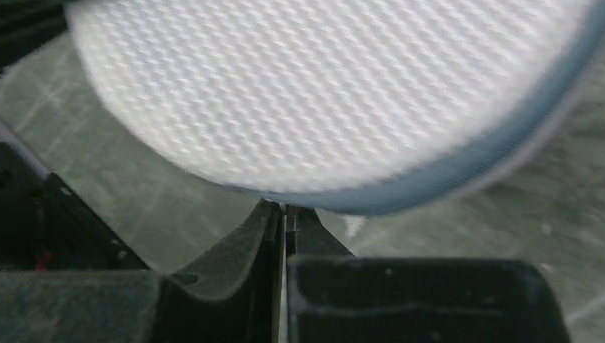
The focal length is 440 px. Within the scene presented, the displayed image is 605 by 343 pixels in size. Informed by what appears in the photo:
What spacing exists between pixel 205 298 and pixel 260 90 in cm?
8.2

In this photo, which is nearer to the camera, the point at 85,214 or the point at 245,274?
the point at 245,274

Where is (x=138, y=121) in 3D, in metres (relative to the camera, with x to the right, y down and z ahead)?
(-0.048, -0.015, 0.125)

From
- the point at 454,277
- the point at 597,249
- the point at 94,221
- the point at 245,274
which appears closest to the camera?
the point at 454,277

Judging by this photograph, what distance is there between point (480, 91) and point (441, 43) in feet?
0.05

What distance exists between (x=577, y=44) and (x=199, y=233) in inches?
10.00

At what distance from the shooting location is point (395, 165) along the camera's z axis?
0.11 metres

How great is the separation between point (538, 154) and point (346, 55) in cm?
15.0

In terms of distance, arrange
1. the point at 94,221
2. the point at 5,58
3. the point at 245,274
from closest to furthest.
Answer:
the point at 245,274
the point at 5,58
the point at 94,221

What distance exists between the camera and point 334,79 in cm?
11.2

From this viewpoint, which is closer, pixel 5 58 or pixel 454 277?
pixel 454 277

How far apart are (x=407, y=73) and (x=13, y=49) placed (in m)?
0.14

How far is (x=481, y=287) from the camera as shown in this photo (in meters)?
0.03

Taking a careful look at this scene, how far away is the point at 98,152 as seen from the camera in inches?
14.00

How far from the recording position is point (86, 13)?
13.2 centimetres

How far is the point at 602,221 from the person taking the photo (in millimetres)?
200

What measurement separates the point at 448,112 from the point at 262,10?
0.06 m

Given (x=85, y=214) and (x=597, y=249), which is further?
(x=85, y=214)

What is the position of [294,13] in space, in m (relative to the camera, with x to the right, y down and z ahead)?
(-0.002, -0.043, 0.116)

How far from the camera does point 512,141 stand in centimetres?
10.6

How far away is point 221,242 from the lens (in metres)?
0.10

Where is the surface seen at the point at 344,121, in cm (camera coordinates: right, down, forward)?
(1.1, -1.3, 11.0)

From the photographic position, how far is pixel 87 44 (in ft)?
0.43
